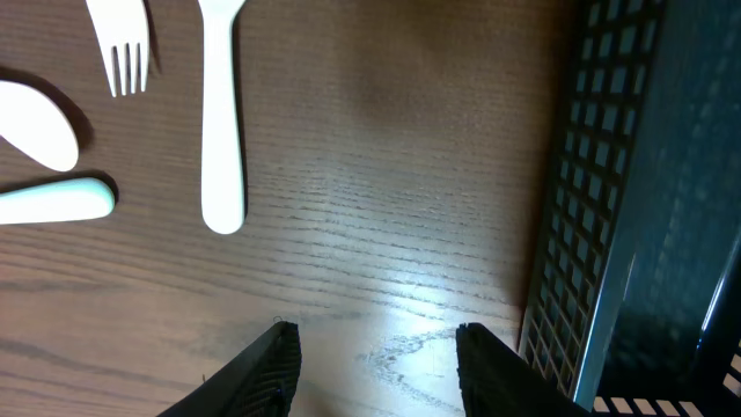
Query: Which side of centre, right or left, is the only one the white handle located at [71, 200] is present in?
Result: left
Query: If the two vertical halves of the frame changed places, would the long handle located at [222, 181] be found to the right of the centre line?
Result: yes
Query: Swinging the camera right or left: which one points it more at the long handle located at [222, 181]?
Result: left
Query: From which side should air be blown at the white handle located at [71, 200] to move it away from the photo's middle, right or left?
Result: right
